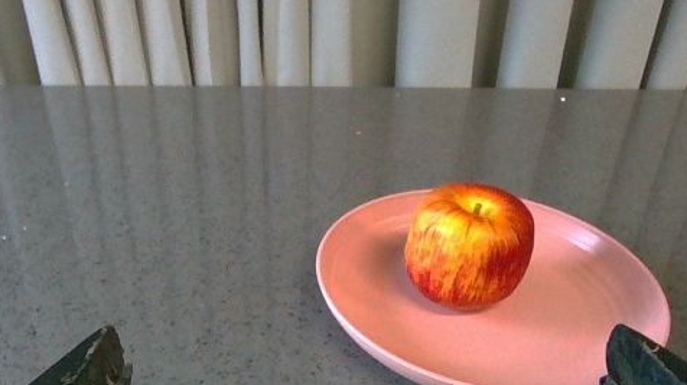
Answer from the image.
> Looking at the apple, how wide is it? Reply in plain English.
Approximately 6.7 centimetres.
